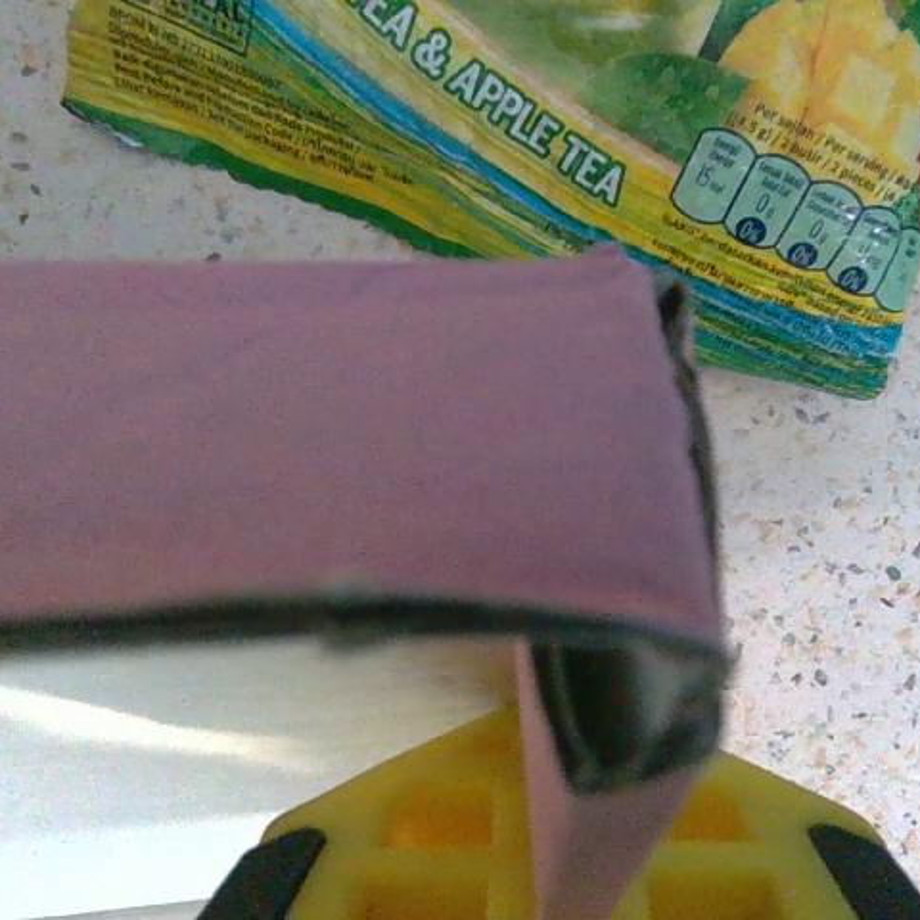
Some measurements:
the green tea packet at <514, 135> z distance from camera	108 mm
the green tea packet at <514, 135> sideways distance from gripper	7 mm to the left
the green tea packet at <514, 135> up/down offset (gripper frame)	67 mm up
